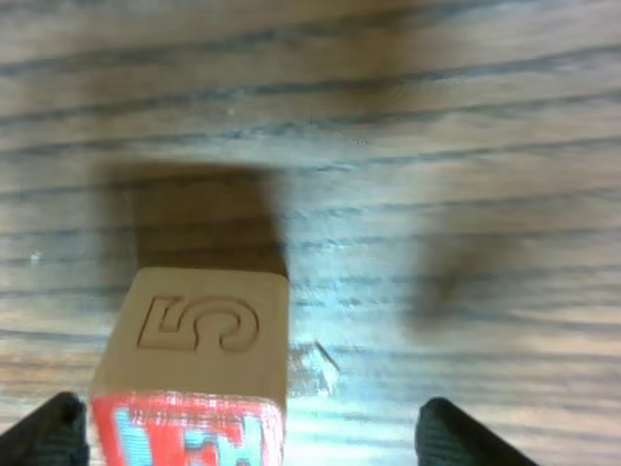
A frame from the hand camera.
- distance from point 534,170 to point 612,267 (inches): 1.1
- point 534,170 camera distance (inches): 3.4
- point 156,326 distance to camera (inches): 3.2
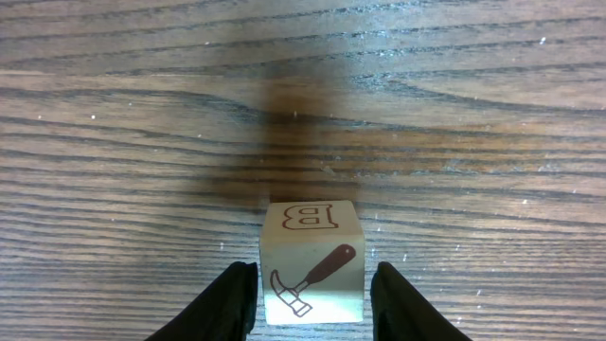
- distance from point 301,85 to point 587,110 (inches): 3.9
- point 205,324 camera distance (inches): 2.5
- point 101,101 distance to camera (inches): 4.2
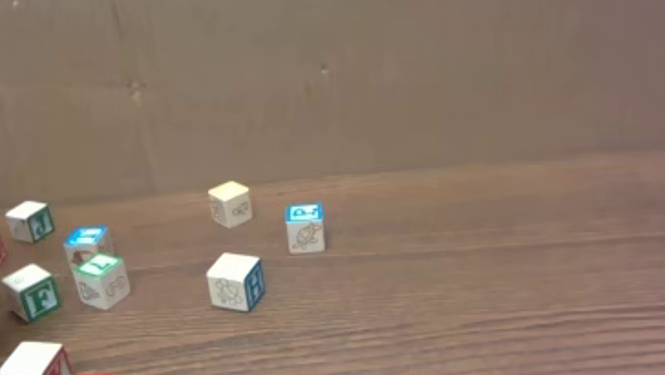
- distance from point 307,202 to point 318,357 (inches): 8.8
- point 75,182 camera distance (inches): 24.3
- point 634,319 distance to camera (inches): 15.8
